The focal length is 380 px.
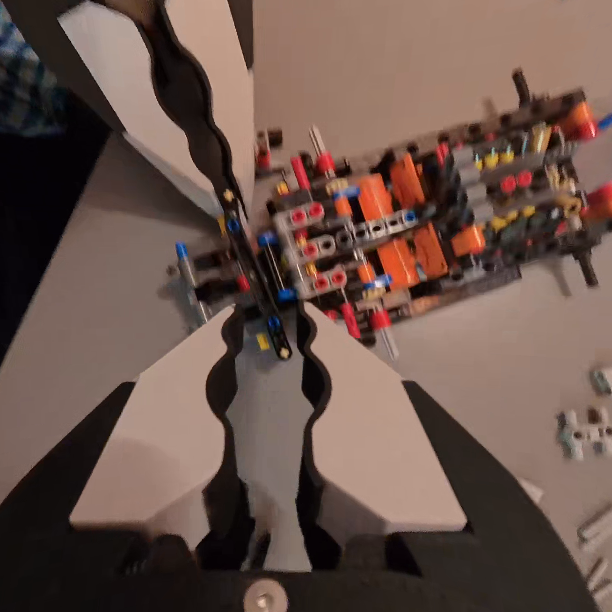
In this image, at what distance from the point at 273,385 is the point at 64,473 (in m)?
0.140

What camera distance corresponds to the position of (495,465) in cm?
7.4

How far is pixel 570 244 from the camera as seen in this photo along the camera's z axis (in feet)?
0.650

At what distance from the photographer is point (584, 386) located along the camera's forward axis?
0.698 feet

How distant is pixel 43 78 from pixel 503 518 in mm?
394

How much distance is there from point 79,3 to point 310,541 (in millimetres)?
255

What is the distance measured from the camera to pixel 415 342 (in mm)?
210

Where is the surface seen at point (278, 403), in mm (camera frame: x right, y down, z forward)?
(-16, 55, 199)

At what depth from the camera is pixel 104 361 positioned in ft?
0.639

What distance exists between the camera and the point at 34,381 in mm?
190

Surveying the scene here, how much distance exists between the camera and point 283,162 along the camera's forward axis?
0.727ft

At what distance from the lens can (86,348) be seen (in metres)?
0.195

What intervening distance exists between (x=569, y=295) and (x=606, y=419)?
0.066 meters

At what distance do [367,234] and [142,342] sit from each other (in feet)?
0.426

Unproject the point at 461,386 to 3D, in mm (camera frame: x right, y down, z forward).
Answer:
(82, 46, 208)

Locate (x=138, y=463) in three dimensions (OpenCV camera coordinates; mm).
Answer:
(-32, 31, 67)

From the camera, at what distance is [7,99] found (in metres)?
0.282

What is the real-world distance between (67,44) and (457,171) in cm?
15.9
